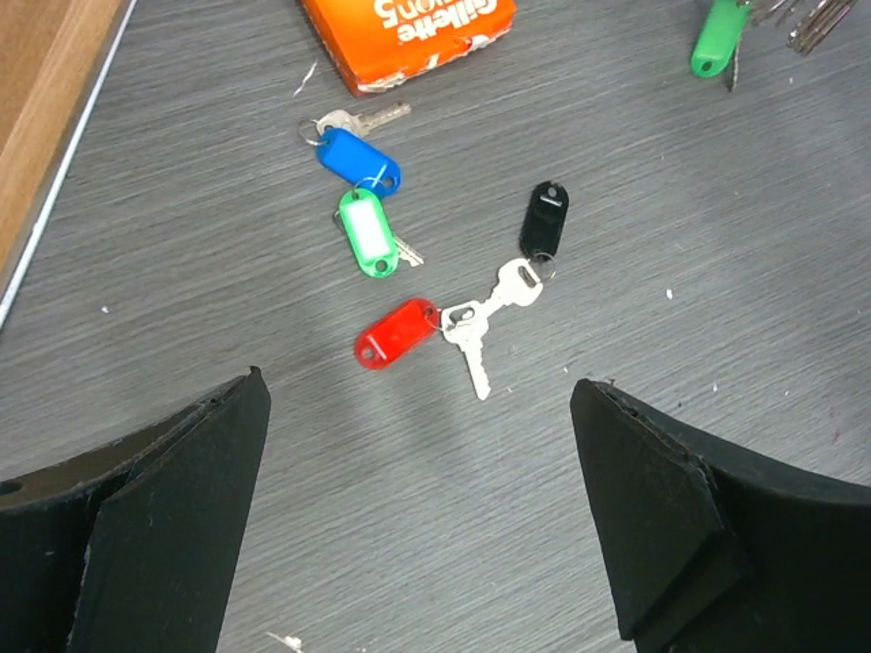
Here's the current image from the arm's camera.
Operator: in this photo, which way does the green-tagged key at pixel (727, 19) have to slide to end up at the silver key at pixel (361, 123): right or left?
Robot: left
Operator: For the red-tagged key at pixel (413, 323) to reach the location of the blue tag at pixel (346, 155), what distances along the camera's left/right, up/down and forward/back are needed? (Unit: centimetres) Count right and up and forward as positive.
Robot: -3.5, +8.8, +0.3
Operator: If the robot picked up the green-tagged key at pixel (727, 19) and carried it over to the red-tagged key at pixel (413, 323), would it move up or down in the image?
Robot: down
Operator: Would the gripper, opening to 0.9 cm, be too small for the red-tagged key at pixel (413, 323)?
Robot: Yes
Operator: Down or up: in the picture, where is the green-tagged key at pixel (727, 19) compared with the silver key at pixel (361, 123)?
Robot: up
